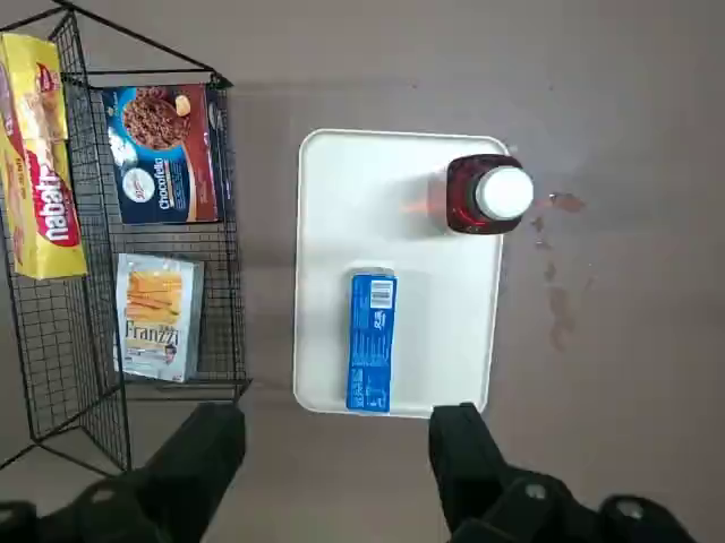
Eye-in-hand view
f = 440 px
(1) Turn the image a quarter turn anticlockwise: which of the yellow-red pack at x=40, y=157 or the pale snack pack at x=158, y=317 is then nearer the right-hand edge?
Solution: the pale snack pack
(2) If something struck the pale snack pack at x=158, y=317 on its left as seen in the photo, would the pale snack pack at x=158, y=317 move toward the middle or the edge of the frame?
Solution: the middle
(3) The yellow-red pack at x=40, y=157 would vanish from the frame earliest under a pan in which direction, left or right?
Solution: right
